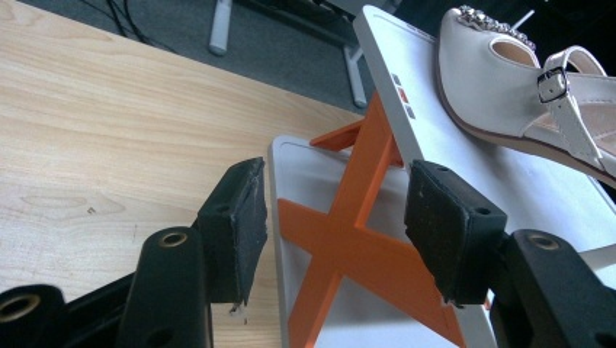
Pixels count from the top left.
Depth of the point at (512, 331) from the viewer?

Around 6.5 centimeters

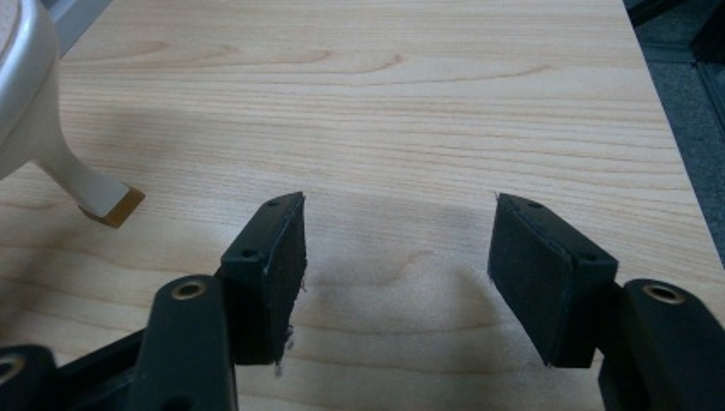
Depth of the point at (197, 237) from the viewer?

Around 12.7 centimeters

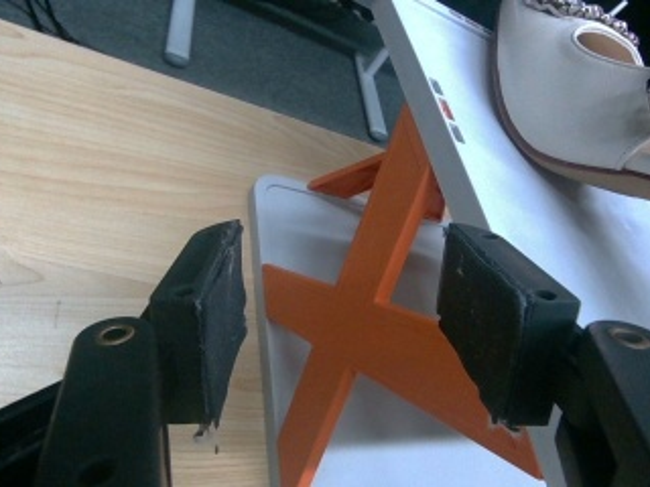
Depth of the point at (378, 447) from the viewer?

Around 26.8 centimeters

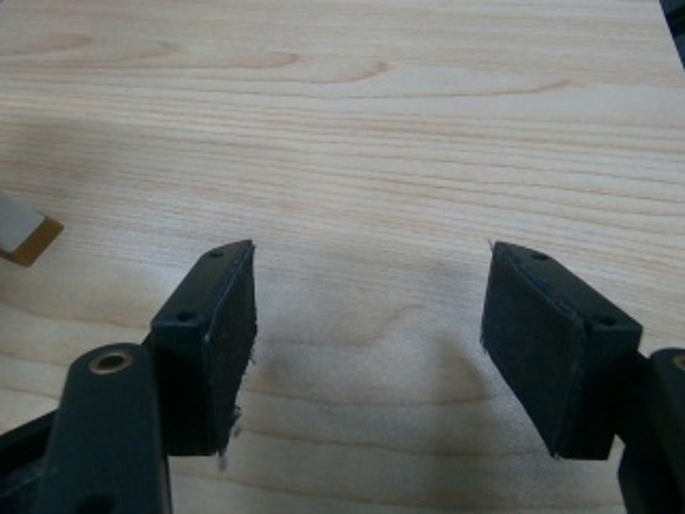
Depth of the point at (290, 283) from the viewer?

Around 12.5 centimeters

